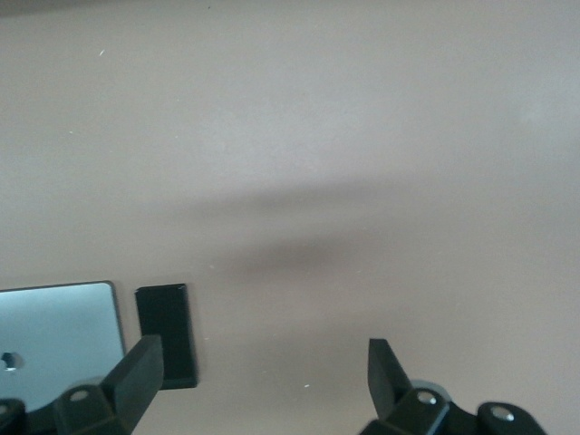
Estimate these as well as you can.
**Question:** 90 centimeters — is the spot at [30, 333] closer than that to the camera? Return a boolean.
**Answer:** true

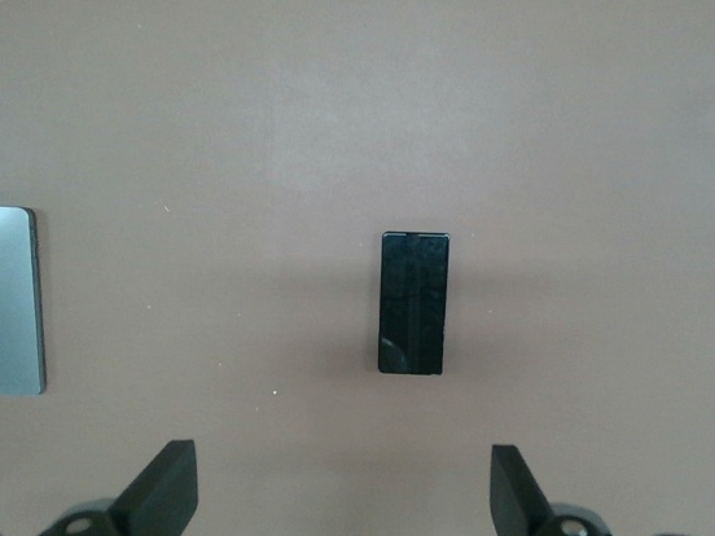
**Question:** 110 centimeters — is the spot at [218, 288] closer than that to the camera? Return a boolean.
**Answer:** true

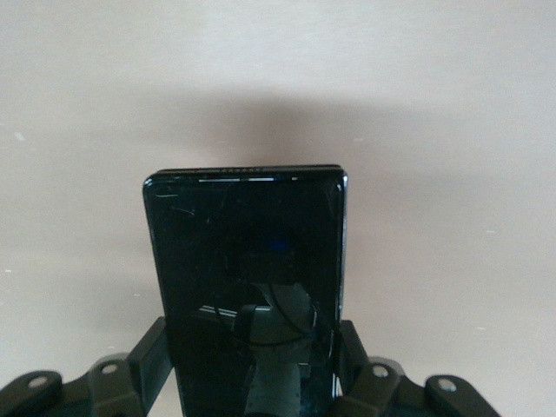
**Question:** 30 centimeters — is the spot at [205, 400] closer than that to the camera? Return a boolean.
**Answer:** true

